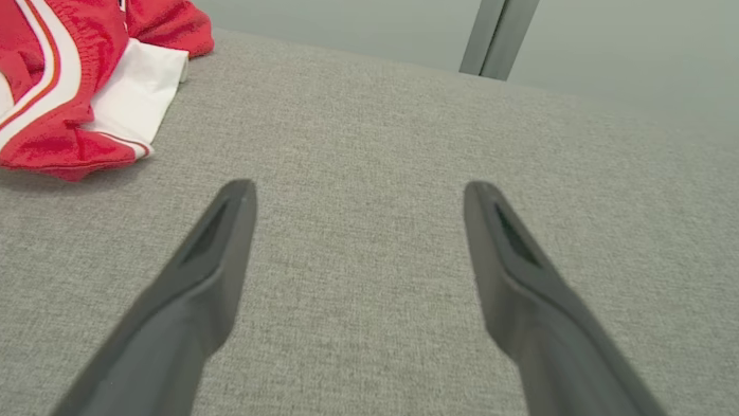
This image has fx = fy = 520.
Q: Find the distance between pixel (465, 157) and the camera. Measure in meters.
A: 0.320 meters.
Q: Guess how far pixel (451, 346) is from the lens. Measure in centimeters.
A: 21.4 centimeters.
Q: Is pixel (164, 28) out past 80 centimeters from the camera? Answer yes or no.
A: No.
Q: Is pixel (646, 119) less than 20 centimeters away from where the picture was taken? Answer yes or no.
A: No.
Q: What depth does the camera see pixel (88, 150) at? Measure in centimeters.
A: 23.6 centimeters.
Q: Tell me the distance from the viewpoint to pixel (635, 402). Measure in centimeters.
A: 6.4 centimeters.
